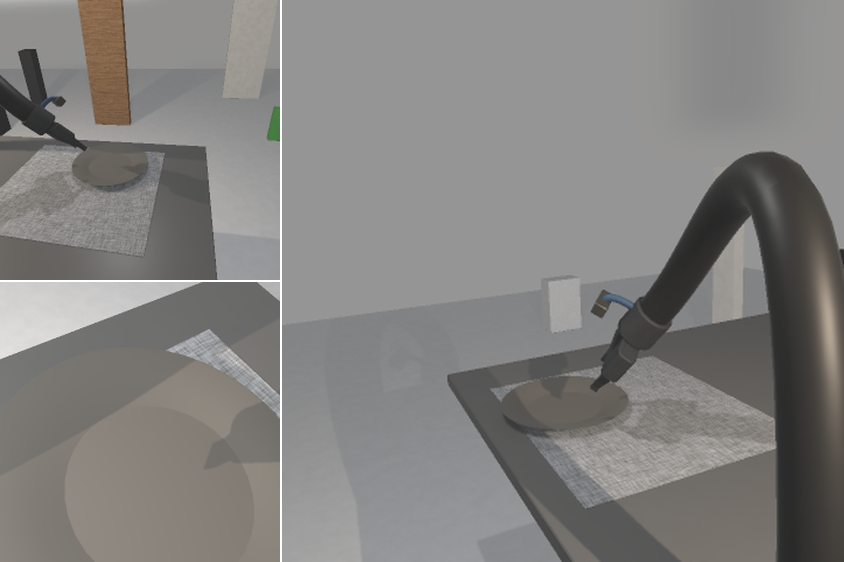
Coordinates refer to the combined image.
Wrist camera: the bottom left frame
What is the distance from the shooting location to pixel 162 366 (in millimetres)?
306

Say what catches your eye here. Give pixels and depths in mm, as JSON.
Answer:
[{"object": "plate", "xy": [146, 502], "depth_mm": 243}]

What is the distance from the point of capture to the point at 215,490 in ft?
0.859

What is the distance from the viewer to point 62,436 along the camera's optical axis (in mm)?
252

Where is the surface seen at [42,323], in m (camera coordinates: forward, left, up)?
(1.356, 0.385, 0.391)

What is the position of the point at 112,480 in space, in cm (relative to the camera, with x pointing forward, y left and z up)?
(24.6, 2.0, -4.3)

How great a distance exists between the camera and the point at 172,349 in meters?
0.344

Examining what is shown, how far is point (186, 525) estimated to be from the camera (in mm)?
240

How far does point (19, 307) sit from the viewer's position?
1372 millimetres

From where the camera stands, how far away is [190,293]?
1.338 feet

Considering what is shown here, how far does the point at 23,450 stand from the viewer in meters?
0.233
